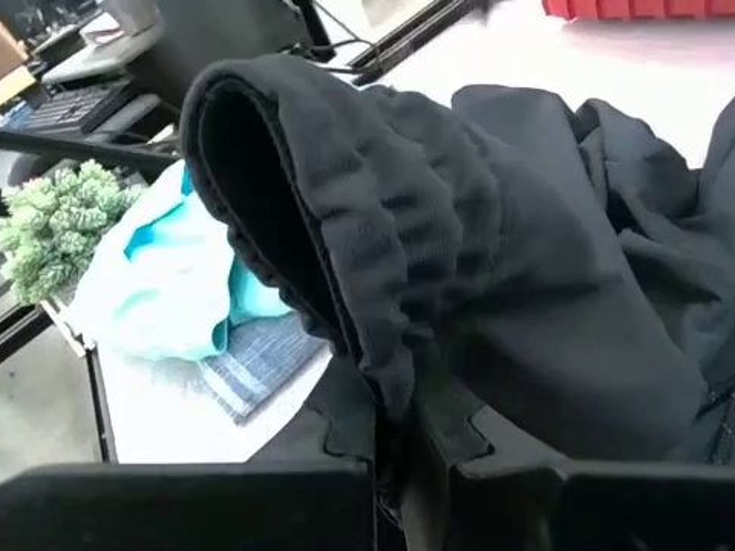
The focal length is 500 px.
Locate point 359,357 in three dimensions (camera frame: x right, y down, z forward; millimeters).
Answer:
(-2, 15, 92)

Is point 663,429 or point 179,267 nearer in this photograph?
point 663,429

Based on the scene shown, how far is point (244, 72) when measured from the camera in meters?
0.095

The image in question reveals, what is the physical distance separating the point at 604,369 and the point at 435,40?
61.4 centimetres

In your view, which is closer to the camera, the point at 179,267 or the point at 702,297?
the point at 702,297

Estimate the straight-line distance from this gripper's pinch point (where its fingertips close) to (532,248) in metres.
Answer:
0.059

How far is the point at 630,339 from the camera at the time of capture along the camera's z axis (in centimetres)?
15.1

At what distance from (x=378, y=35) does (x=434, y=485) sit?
2.324 feet

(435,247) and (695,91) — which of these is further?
(695,91)

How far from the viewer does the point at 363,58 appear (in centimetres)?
65.4

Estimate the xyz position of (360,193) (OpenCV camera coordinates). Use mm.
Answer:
(-2, -16, 95)

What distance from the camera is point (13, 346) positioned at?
52.9 centimetres

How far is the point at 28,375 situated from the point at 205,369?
2325 mm

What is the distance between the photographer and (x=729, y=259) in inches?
9.80

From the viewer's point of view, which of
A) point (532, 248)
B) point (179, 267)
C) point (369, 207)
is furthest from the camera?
point (179, 267)

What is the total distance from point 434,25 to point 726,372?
0.581 meters

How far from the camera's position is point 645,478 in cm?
3.5

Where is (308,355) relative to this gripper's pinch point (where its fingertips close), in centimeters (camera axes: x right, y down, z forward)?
(-4.4, 3.8, 23.8)

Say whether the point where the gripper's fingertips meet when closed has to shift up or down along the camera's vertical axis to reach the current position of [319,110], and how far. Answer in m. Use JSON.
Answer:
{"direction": "up", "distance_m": 0.051}

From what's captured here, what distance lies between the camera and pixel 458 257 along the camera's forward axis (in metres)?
0.117

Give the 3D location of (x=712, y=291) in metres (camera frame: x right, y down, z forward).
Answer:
(0.156, 0.007, 0.237)

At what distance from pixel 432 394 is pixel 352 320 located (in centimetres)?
2.4

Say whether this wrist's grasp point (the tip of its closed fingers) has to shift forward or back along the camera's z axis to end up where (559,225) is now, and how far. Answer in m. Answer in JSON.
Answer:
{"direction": "forward", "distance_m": 0.034}

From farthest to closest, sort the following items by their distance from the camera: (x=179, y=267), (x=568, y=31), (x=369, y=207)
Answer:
(x=568, y=31) → (x=179, y=267) → (x=369, y=207)

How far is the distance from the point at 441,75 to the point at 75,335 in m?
0.486

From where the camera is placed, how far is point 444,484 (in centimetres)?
6.3

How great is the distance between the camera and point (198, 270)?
0.352m
